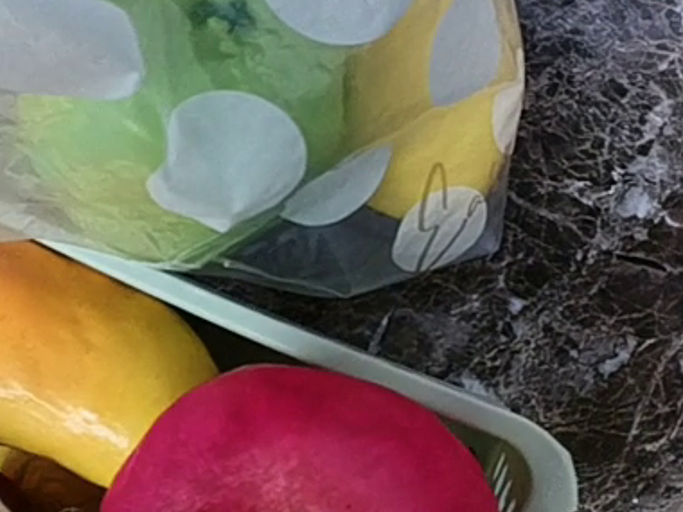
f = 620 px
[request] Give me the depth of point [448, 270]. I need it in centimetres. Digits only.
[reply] 19.8
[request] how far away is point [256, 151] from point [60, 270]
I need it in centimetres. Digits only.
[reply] 7.7
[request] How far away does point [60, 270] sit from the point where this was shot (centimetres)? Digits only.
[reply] 14.2
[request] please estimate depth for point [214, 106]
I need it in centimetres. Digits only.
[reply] 8.8
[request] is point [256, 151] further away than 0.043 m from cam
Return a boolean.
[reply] True
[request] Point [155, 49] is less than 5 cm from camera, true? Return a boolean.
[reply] False
